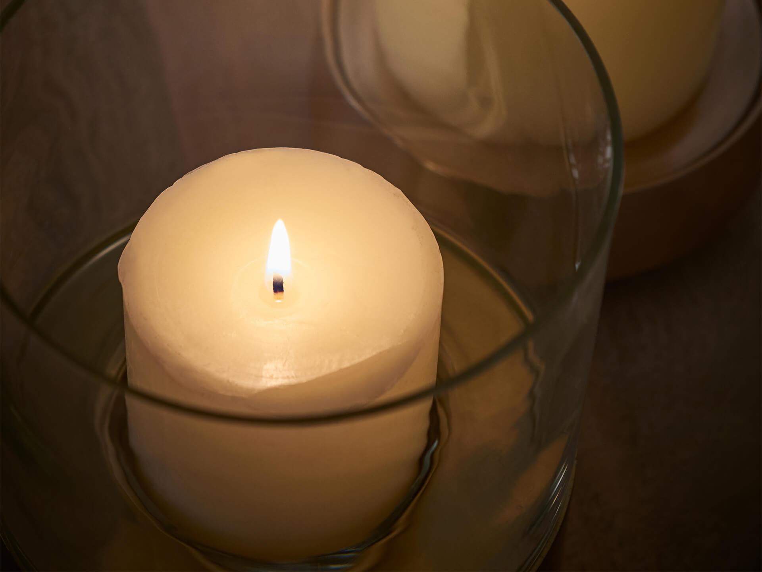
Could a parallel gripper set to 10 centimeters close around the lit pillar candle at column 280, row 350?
Yes
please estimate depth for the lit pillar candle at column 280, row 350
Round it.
32 centimeters or so.
